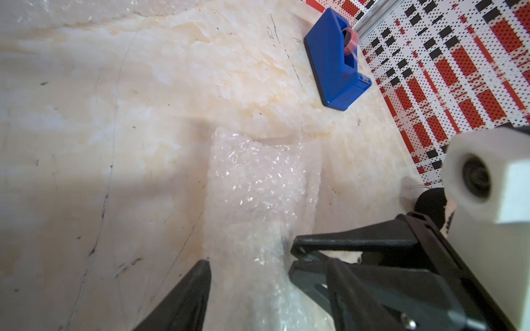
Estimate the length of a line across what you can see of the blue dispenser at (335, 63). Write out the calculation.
Real size ≈ 15.6 cm
Edges: (318, 19), (351, 103)
Apparent size = √((351 − 318)² + (103 − 19)²) = 90 px
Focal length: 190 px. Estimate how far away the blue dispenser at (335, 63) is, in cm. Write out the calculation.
Depth = focal length × real size / apparent size = 190 × 15.6 / 90 = 32.9 cm
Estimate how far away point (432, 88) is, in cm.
50.6
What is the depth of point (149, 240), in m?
0.133
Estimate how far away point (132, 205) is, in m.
0.134
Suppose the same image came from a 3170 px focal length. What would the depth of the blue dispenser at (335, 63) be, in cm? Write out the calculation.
Depth = focal length × real size / apparent size = 3170 × 15.6 / 90 = 549.5 cm
